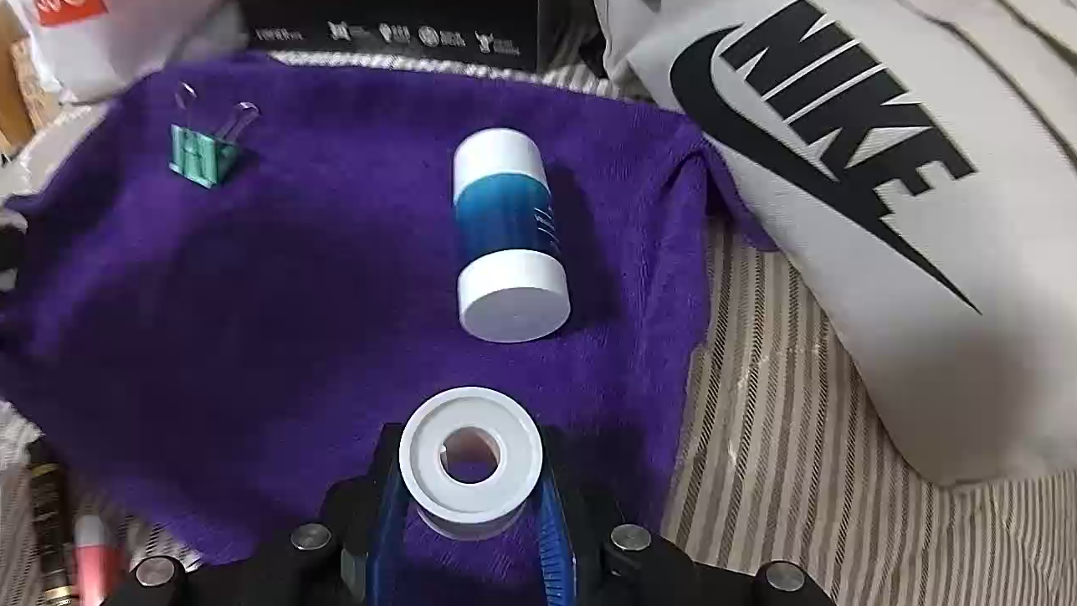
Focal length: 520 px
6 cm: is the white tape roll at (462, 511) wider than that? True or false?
false
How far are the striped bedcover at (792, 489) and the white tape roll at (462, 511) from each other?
About 12.9 cm apart.
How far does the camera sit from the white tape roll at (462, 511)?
Approximately 9.2 cm.
